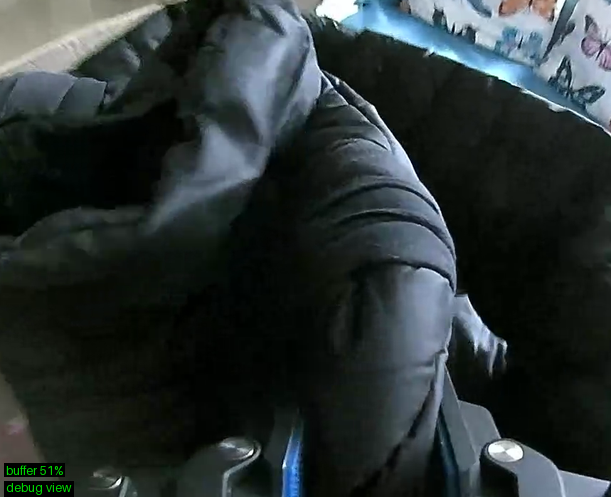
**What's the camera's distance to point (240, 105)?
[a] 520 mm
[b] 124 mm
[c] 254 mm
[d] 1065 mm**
b

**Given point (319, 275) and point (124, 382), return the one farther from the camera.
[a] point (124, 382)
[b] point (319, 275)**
a

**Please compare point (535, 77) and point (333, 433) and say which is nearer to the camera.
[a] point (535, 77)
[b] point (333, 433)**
b

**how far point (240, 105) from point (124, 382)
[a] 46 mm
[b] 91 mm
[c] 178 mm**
b

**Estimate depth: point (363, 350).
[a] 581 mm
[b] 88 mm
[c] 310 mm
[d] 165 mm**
b

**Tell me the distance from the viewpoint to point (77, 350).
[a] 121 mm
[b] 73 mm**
a

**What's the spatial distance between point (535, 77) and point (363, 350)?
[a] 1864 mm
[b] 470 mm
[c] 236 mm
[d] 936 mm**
a

